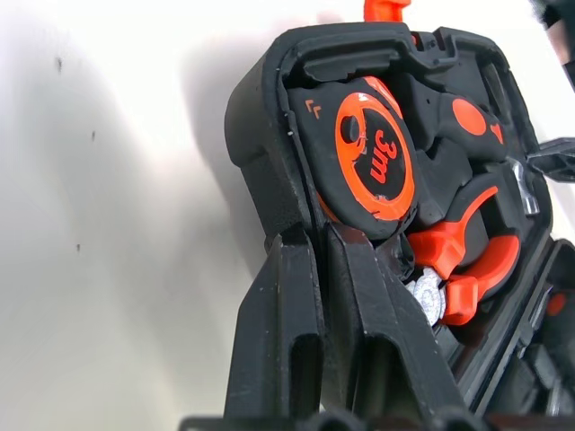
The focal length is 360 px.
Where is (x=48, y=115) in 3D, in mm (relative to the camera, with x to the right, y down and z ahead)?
(-69, -29, 99)

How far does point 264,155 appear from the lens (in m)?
0.100

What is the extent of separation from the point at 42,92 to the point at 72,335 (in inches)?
2.72

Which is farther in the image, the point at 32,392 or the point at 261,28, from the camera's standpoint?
the point at 261,28

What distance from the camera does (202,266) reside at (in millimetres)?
113

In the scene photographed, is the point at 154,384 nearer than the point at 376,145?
Yes

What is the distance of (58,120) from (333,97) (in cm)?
8.2

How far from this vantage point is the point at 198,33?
0.445ft

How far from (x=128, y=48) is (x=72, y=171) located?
1.91 inches

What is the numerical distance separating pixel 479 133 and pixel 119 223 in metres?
0.165

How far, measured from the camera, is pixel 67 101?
0.103 m

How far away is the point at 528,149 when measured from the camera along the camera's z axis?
0.720ft

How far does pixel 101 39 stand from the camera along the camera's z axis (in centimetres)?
11.4

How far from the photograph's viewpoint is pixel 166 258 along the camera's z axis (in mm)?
108

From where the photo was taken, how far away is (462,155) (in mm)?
168

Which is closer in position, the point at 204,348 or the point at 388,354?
the point at 388,354

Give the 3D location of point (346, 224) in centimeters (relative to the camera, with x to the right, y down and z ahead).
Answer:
(1.7, 0.2, 10.5)

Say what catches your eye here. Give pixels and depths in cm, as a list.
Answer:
- round tape measure (373, 157): 11.7 cm
